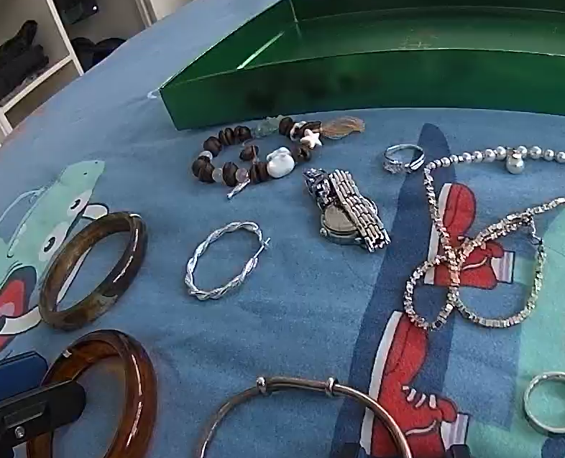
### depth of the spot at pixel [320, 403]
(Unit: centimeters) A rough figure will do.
13 centimeters.

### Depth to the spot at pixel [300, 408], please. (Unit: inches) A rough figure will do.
5 inches.

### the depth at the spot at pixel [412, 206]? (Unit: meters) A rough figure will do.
0.17 meters.

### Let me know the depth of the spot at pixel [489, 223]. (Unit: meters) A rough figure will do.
0.15 meters.

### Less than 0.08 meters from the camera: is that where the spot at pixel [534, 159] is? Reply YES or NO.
NO.

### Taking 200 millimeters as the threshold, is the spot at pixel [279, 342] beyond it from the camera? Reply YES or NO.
NO.

